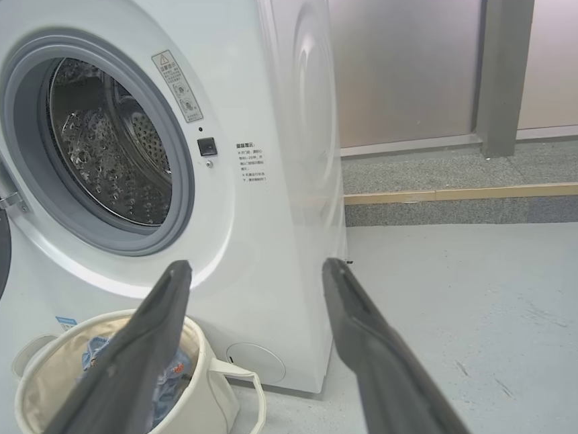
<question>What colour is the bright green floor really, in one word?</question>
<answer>Grey</answer>
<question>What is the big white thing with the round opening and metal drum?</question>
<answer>A washing machine</answer>
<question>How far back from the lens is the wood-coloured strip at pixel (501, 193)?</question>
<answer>99.2cm</answer>
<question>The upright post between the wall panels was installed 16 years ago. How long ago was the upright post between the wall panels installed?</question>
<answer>16 years ago</answer>
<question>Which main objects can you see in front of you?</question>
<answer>Washing machine, basket, clothes</answer>
